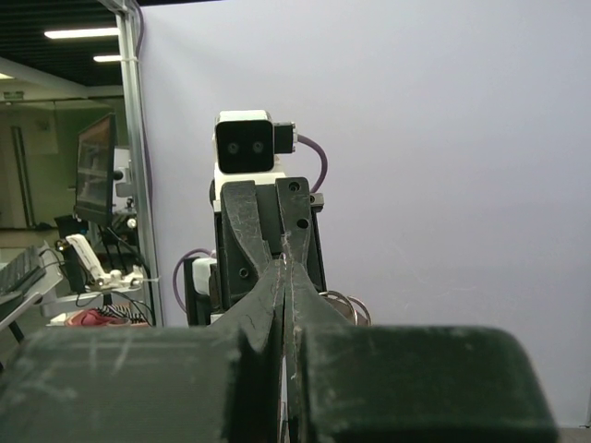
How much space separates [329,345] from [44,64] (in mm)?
6164

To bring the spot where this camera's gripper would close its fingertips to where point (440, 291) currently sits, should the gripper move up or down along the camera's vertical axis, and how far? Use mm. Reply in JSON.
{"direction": "down", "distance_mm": 131}

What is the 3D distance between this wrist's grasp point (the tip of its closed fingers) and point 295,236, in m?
0.076

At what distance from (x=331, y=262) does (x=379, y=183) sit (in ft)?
0.677

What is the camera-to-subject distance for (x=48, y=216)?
17.193ft

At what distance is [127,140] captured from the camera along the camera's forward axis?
0.824 meters

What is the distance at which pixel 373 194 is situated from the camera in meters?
0.794

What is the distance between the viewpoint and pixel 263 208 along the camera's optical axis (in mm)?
244

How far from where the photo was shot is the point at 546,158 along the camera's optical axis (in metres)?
0.751

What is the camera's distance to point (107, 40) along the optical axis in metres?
4.100

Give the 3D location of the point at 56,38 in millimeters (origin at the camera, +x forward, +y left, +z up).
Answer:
(3998, 2606, 2090)

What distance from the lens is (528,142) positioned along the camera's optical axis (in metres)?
0.748

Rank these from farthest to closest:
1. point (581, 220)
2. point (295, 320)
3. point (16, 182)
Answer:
point (16, 182) > point (581, 220) > point (295, 320)

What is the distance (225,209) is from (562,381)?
38.03 inches

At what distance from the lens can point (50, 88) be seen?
4870mm

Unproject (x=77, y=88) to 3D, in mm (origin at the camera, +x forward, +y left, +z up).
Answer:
(5129, 3051, 1966)

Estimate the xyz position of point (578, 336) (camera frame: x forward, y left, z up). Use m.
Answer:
(0.806, -0.647, -0.249)

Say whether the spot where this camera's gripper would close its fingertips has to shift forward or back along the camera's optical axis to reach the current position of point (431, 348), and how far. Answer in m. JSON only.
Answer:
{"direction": "back", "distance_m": 0.116}

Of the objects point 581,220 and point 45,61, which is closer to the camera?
point 581,220

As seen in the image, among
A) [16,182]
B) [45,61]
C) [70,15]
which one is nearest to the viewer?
[70,15]

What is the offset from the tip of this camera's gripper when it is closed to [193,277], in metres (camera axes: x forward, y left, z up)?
(0.434, 0.154, -0.065)

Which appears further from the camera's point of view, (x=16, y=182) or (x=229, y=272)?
(x=16, y=182)

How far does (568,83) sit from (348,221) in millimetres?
520

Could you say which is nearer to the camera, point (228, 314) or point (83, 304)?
point (228, 314)

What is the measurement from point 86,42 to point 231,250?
16.457 ft

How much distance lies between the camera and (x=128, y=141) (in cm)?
82.0

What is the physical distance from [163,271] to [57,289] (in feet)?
0.790
